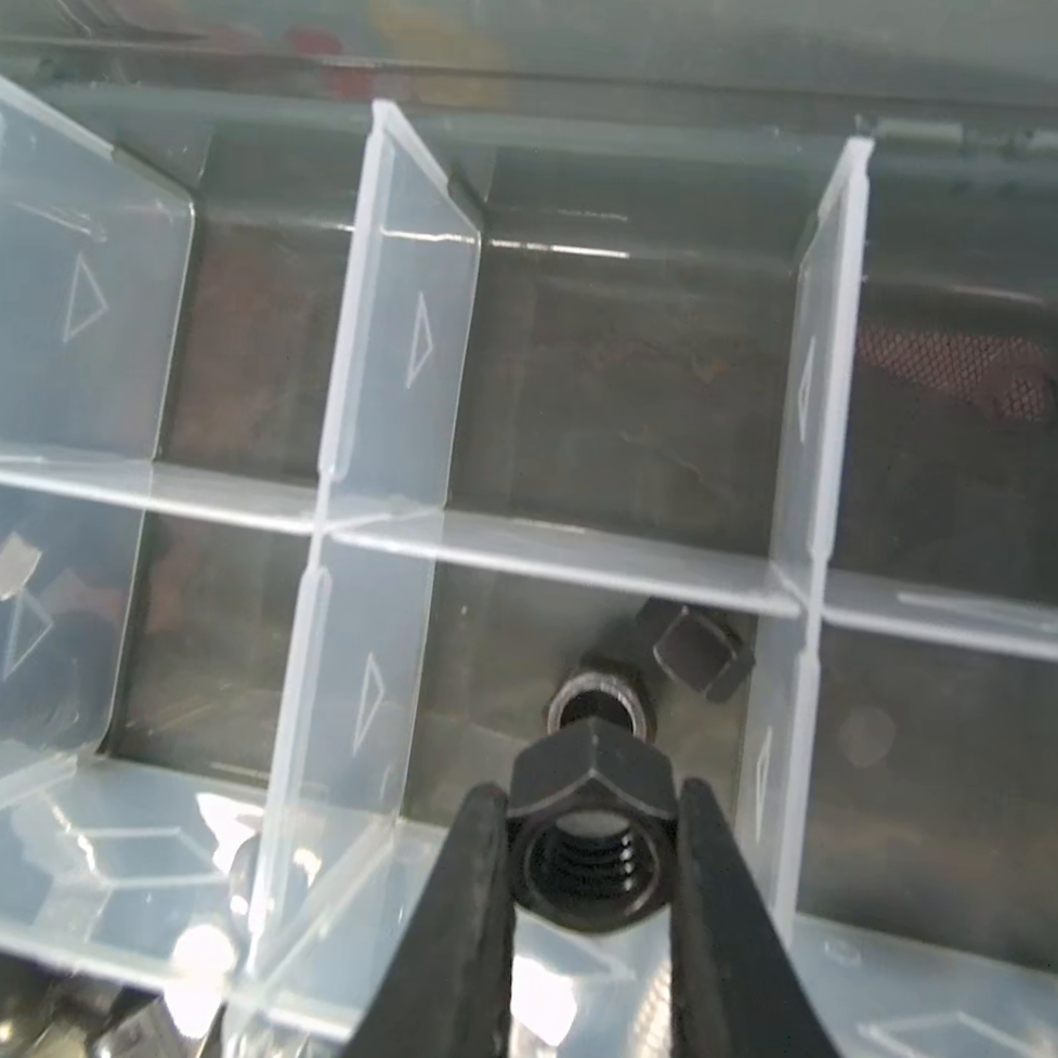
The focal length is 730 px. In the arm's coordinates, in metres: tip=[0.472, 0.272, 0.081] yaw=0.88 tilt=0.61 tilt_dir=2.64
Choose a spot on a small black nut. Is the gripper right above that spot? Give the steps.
Small black nut: at (591, 781)
Spot straight below the gripper: (583, 837)
Error right in the image ≈ 0.002 m
Error up in the image ≈ 0.010 m
Image right, in the arm's axes = (cos(yaw), sin(yaw)) = (cos(0.88), sin(0.88)) = (0.637, 0.771)
Image up, in the arm's axes = (-sin(yaw), cos(yaw)) = (-0.771, 0.637)
Move = error right · image right + error up · image up = 0.002 · (0.637, 0.771) + 0.010 · (-0.771, 0.637) = (-0.006, 0.008) m
Goal = tip + move = (0.472, 0.272) + (-0.006, 0.008) = (0.466, 0.280) m
Length of the move = √((-0.006)² + 0.008²) = 0.010 m
Lined up (within 0.02 m)? 0.010 < 0.02, so yes
